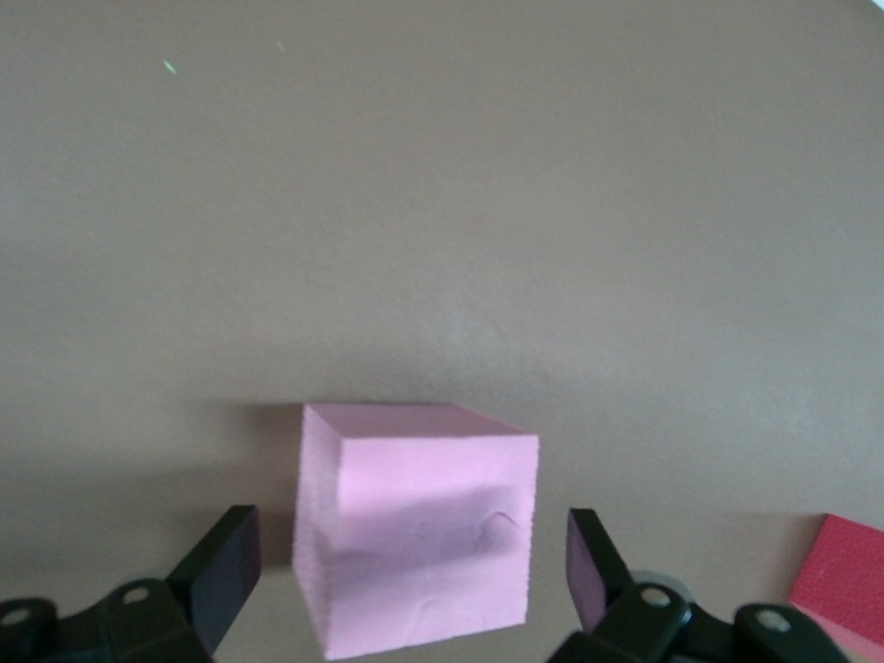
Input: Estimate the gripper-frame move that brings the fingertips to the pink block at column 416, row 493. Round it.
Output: Right 0 cm, up 2 cm, back 1 cm
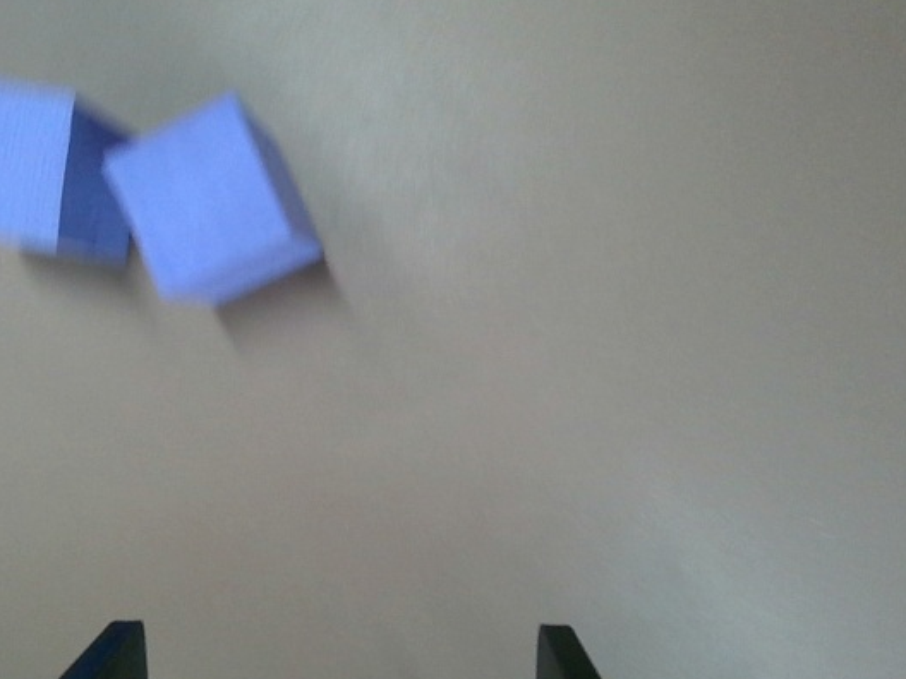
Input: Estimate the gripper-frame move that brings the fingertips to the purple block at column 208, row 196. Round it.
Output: Left 6 cm, up 14 cm, forward 11 cm
